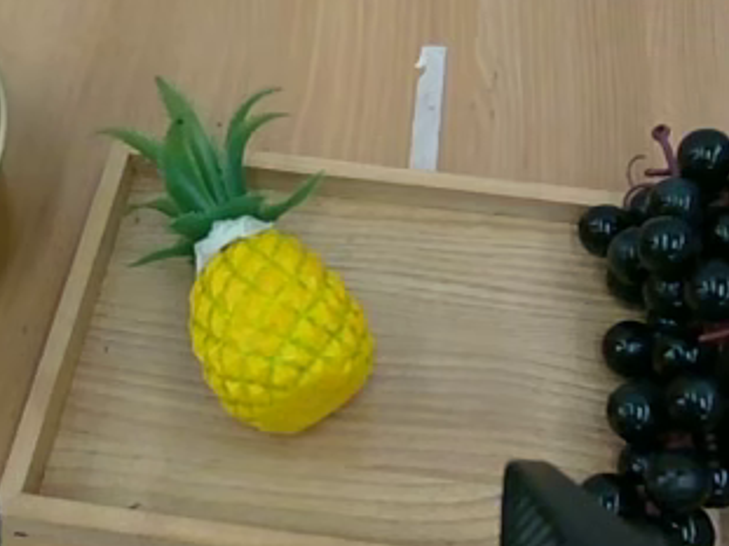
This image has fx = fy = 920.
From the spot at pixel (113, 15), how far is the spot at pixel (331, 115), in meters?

Looks like 0.126 m.

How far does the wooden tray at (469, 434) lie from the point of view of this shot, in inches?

Roughly 13.2 in from the viewpoint.

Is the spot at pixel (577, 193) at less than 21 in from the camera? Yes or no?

yes

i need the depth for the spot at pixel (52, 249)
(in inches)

Depth: 15.0 in.

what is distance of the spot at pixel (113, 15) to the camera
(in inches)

Close to 17.6 in.

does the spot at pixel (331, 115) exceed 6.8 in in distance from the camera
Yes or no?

yes

